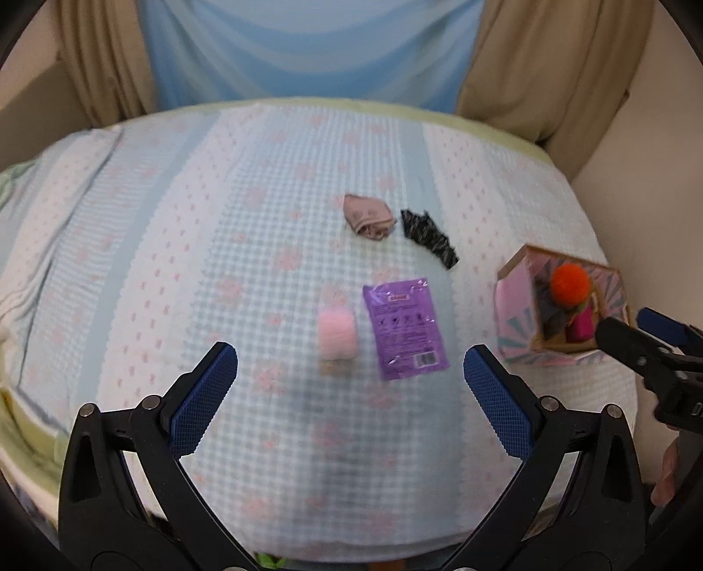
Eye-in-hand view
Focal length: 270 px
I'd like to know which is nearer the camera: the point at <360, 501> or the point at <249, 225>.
the point at <360, 501>

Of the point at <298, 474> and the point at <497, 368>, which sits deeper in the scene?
the point at <298, 474>

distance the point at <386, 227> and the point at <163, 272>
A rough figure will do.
400 millimetres

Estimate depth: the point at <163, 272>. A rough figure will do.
381 millimetres

